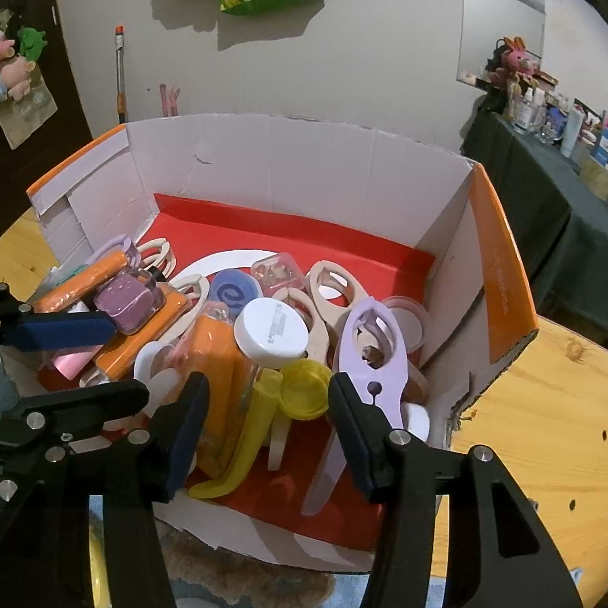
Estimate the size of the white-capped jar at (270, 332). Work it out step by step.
Actual size: about 3.8 cm
Edge pixels: (255, 299), (285, 364)
Apparent size = sqrt((285 - 255)^2 + (364 - 299)^2) = 72 px
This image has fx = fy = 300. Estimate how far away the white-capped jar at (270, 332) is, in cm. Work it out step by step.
Depth = focal length * actual size / apparent size = 300 * 3.8 / 72 = 15.8 cm
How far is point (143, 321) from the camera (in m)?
0.157
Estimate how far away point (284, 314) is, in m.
0.158
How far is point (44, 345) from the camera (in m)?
0.110
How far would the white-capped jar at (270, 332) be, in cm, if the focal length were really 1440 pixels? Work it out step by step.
Depth = focal length * actual size / apparent size = 1440 * 3.8 / 72 = 76.0 cm
